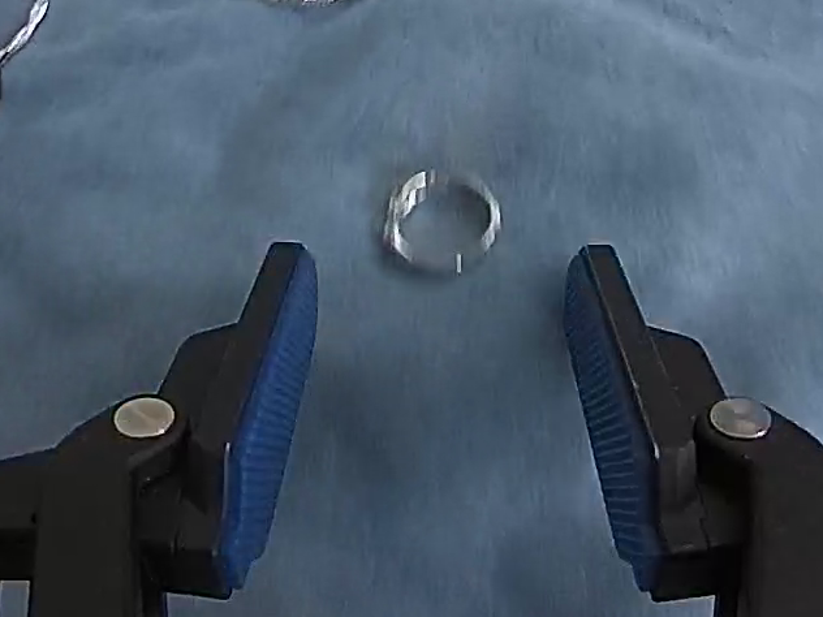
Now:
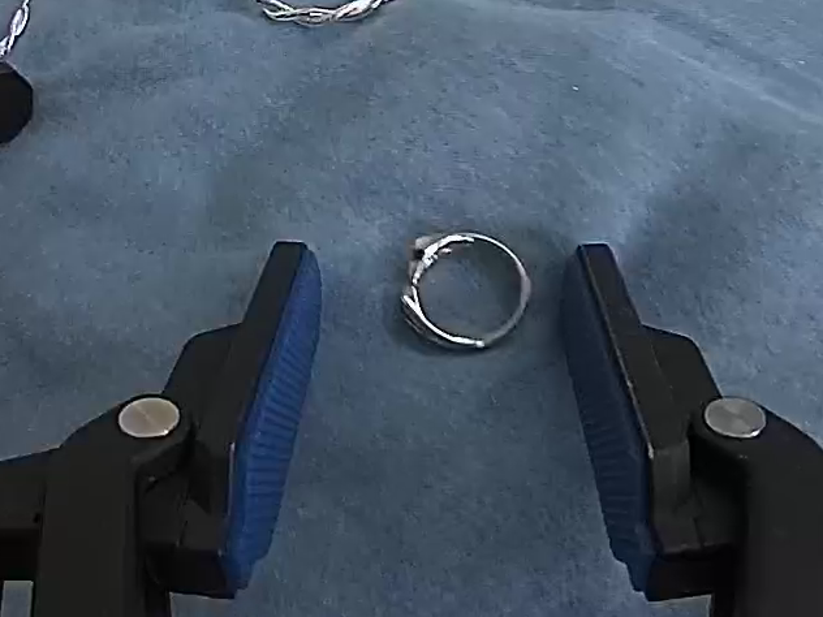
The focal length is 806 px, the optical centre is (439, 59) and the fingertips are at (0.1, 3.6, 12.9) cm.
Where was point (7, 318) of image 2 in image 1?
[33, 275]
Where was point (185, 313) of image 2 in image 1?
[196, 268]
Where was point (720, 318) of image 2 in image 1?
[680, 238]
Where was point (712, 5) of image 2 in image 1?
out of view
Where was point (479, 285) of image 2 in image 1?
[454, 218]
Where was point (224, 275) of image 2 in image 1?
[232, 233]
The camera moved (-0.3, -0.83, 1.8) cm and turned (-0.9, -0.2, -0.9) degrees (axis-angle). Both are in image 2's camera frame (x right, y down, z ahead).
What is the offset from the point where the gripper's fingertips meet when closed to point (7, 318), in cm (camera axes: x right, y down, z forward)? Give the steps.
Match in image 1: (33, 275)
Lens distortion: too large to triangulate
Depth by eye ≈ 13.5 cm
Right of the camera ≈ -8.4 cm
Down from the camera ≈ 5.0 cm
From the fingertips = (right, down, depth) − fingertips = (-8.4, 5.0, 13.5) − (0.1, 3.6, 12.9) = (-8.5, 1.4, 0.6) cm
Would closing now pinch that exact spot? no
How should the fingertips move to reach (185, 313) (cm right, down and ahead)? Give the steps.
Match in image 1: (196, 268)
Lens distortion: too large to triangulate
Depth by eye ≈ 12.7 cm
Right of the camera ≈ -4.3 cm
Down from the camera ≈ 4.3 cm
From the fingertips = (right, down, depth) − fingertips = (-4.3, 4.3, 12.7) − (0.1, 3.6, 12.9) = (-4.4, 0.7, -0.2) cm
Would closing now pinch that exact spot? maybe
